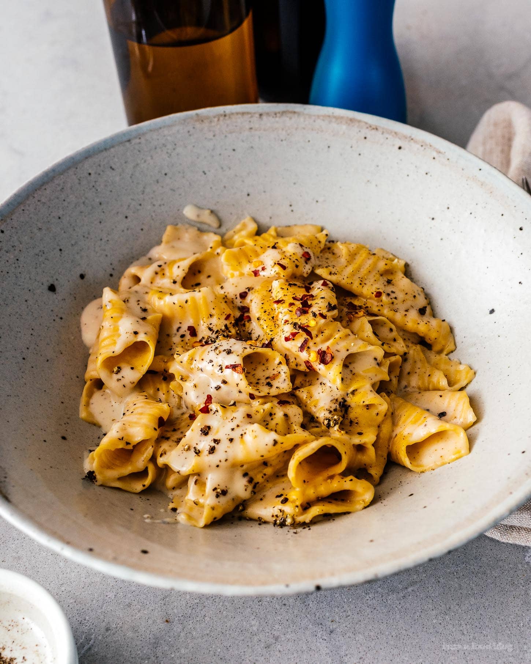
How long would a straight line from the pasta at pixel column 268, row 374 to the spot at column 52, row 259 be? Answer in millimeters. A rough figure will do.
I get 120 millimetres.
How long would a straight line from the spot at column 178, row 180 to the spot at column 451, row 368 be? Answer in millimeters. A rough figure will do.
I get 162 millimetres.
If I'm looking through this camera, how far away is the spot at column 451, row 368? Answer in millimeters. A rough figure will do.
It's 449 millimetres away.
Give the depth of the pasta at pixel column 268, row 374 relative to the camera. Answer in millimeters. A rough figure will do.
Maybe 430 millimetres.
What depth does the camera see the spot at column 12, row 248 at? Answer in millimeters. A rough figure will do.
It's about 456 millimetres away.
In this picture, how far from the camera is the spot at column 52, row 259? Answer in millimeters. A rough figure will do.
Around 471 millimetres.
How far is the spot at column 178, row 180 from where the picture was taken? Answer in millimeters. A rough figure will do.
499 millimetres, roughly.
